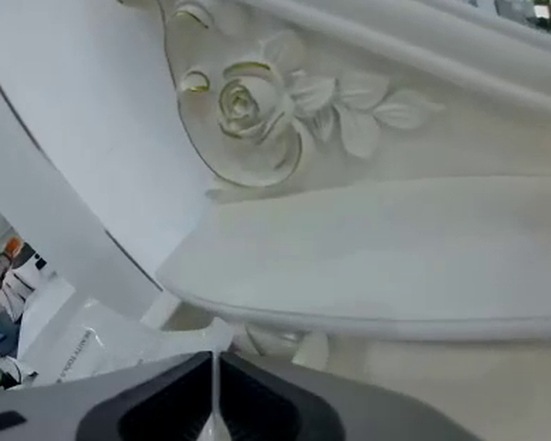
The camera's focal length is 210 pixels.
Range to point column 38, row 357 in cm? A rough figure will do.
36

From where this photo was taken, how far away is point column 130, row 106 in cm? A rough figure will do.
26

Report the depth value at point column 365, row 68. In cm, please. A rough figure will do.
13

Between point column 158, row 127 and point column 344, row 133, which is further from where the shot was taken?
point column 158, row 127

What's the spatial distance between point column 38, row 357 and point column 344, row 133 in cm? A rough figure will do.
105

